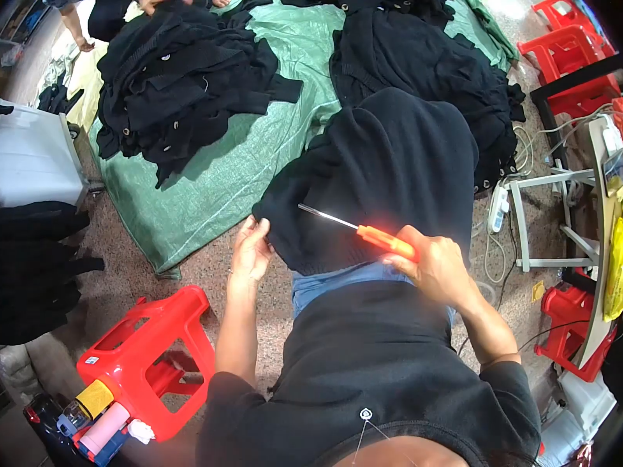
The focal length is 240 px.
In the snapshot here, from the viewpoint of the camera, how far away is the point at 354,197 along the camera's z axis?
1.206 feet

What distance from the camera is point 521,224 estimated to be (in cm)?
63.9

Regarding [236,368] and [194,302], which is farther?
[194,302]

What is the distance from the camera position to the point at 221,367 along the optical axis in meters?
0.340

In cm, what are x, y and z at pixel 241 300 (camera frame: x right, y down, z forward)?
(-12.3, 11.9, 40.1)

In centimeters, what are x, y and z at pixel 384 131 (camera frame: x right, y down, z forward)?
(11.2, -15.6, 32.9)

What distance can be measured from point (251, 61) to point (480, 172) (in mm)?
834

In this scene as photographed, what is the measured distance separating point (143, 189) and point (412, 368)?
0.990 m

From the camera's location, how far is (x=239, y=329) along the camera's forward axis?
0.381 metres

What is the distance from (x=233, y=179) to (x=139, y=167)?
1.429 feet

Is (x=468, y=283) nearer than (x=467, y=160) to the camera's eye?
Yes

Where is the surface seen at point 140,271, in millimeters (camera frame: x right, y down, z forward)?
(-722, 159, 815)

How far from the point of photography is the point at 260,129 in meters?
0.722

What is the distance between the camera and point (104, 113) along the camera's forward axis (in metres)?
0.499

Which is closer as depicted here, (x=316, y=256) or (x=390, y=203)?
(x=390, y=203)

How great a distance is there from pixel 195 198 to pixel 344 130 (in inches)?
23.86

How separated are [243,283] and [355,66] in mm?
682

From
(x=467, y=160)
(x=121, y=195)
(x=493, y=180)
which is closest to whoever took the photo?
(x=467, y=160)

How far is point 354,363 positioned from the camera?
0.741 ft

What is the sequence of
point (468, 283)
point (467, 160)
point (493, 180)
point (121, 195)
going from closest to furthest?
point (468, 283) → point (467, 160) → point (493, 180) → point (121, 195)

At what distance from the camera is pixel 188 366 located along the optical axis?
882mm

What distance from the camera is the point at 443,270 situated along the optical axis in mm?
259

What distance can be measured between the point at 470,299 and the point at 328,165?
32.0 centimetres
